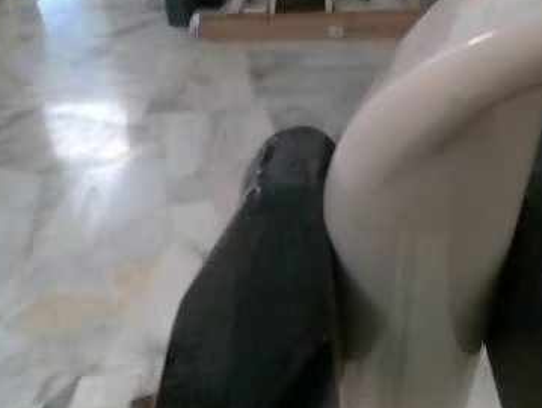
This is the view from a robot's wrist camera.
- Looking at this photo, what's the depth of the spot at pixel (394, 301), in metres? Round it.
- about 0.07 metres
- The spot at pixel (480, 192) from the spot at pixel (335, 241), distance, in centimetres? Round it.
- about 2 centimetres
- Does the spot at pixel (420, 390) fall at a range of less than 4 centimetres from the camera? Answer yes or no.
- no
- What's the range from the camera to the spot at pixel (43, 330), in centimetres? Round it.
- about 116 centimetres
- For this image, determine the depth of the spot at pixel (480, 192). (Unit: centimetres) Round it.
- about 6 centimetres
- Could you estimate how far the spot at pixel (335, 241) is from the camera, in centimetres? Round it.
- about 7 centimetres
